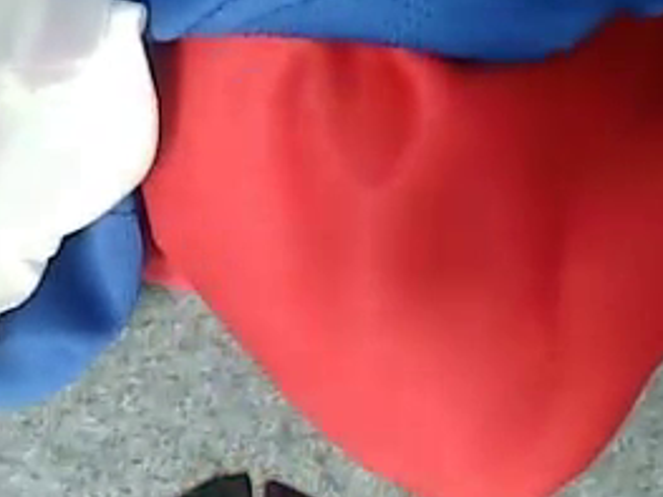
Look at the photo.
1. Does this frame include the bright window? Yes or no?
no
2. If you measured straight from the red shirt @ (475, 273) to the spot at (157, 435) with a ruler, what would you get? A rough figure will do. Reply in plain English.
approx 10 cm
